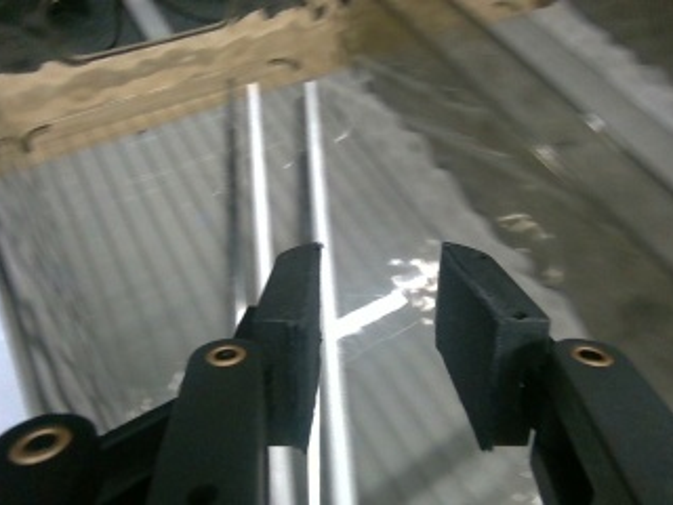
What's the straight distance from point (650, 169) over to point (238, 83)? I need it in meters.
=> roughly 0.236 m
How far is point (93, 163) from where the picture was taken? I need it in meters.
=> roughly 0.215 m
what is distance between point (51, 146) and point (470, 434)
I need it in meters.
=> roughly 0.226 m
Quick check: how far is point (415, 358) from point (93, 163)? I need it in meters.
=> roughly 0.172 m
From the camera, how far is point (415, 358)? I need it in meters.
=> roughly 0.183 m
